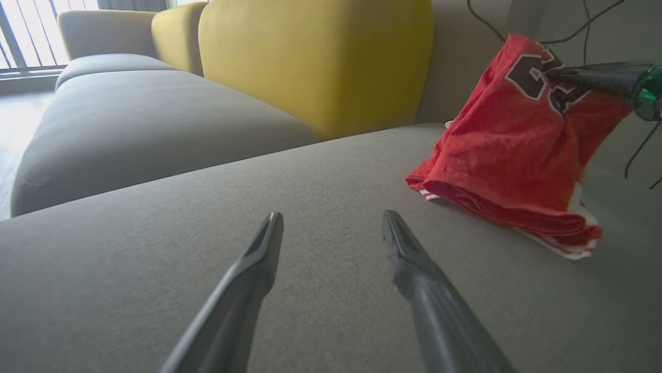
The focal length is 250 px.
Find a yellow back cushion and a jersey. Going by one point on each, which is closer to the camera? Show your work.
Yellow back cushion: pixel (316, 57), depth: about 61.1 cm
Jersey: pixel (512, 151), depth: about 23.8 cm
Comparison: 23.8 < 61.1
Closer: jersey
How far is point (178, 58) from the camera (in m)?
1.49
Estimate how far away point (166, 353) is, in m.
0.13
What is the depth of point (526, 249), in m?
0.22
